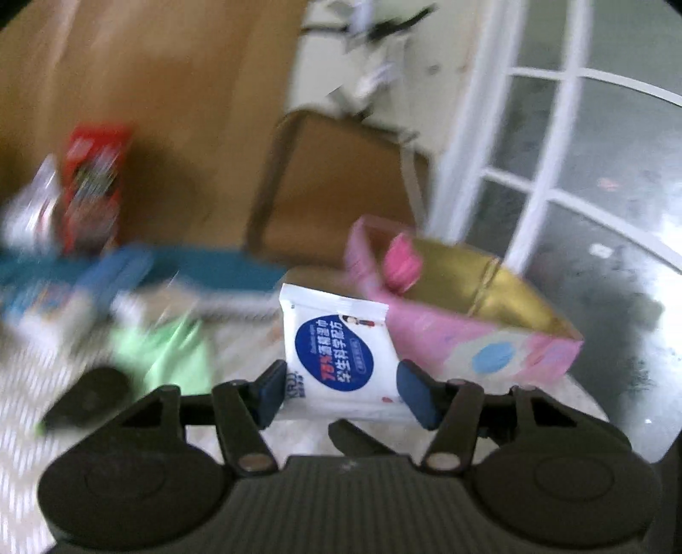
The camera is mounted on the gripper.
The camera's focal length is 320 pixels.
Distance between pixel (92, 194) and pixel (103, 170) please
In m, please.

0.034 m

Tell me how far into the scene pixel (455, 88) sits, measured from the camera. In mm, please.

567 mm

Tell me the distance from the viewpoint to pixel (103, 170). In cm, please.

28.6 cm

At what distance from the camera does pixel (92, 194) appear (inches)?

11.5 in

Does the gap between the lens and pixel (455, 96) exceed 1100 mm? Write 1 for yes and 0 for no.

0

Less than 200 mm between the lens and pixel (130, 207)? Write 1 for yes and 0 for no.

0

